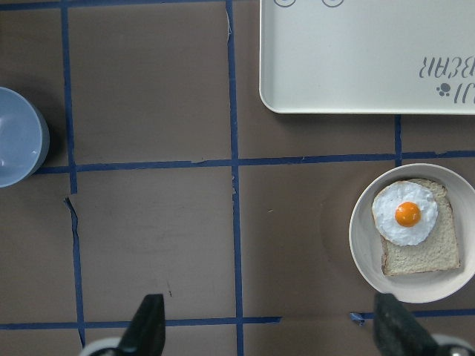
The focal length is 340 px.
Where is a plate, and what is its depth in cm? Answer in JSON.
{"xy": [426, 287], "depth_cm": 50.2}
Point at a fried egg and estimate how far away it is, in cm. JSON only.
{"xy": [404, 207], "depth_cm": 47.7}
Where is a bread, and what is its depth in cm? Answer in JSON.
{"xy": [436, 254], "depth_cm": 49.4}
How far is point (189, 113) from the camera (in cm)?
50.5
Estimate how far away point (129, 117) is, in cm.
50.6
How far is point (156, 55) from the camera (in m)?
0.50
